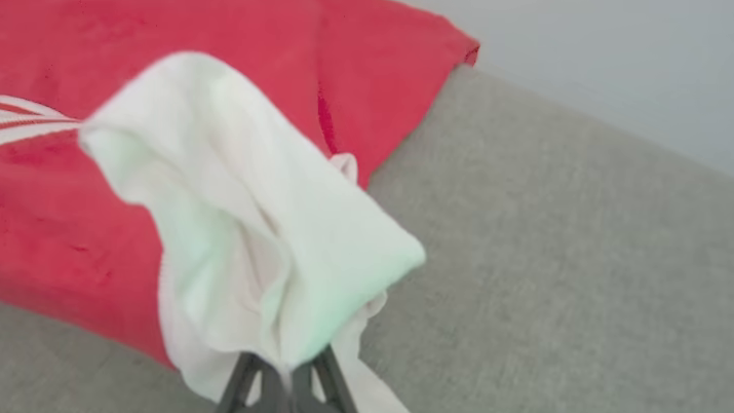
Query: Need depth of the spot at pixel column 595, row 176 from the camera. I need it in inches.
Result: 10.2 inches
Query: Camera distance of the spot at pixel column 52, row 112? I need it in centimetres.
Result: 17.3 centimetres
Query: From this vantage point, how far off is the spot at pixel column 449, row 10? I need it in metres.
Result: 0.430 metres
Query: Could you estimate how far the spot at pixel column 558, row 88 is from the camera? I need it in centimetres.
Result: 44.9 centimetres
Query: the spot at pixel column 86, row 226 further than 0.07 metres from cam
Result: yes
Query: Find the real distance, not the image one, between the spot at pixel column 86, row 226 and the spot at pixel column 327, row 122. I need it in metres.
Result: 0.106 metres
